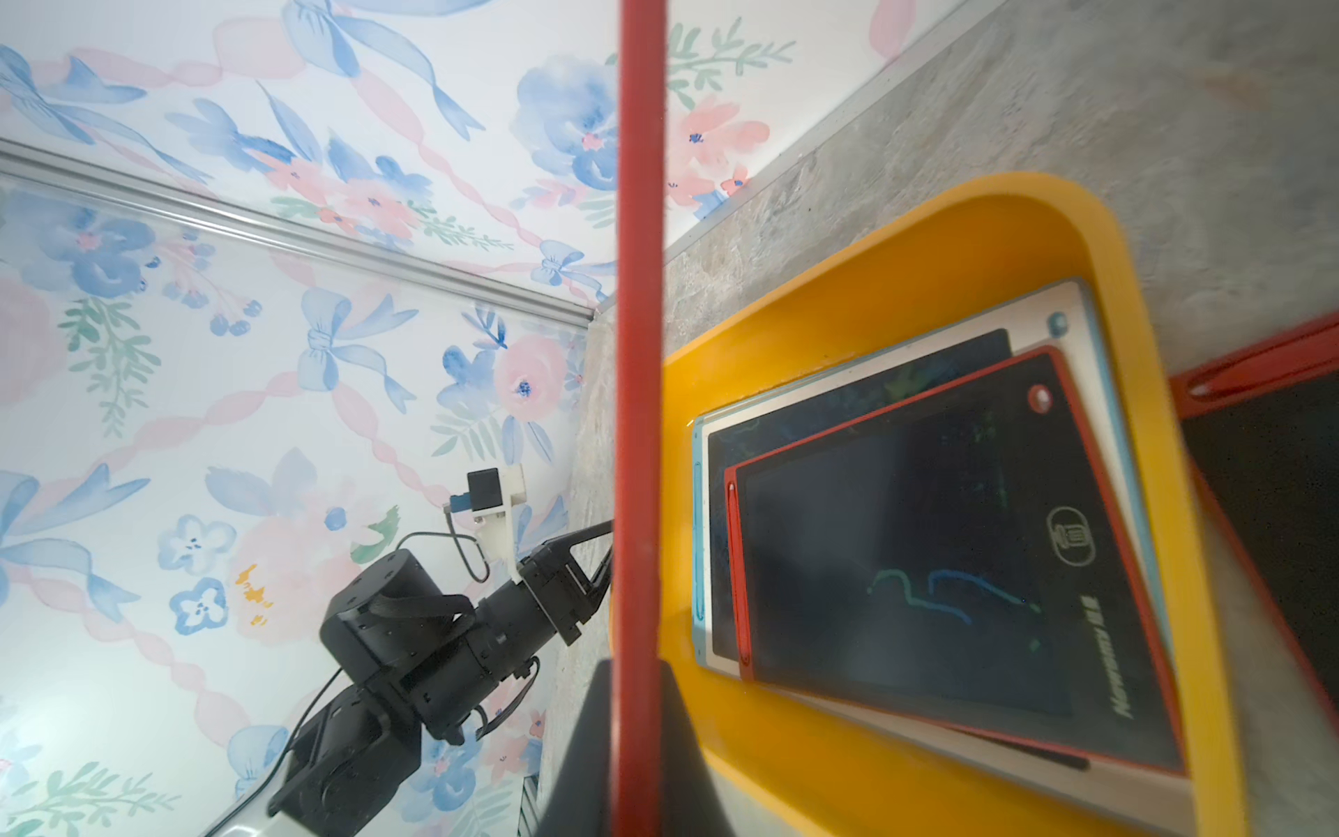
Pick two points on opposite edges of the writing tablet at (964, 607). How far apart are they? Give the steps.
Physical span ≈ 21.4 cm
Endpoints: (753, 679), (1131, 552)
Span in pixels = sqrt((1131 - 753)^2 + (679 - 552)^2) = 399 px
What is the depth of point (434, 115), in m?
0.47
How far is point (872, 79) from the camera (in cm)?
33.1
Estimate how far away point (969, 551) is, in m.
0.21
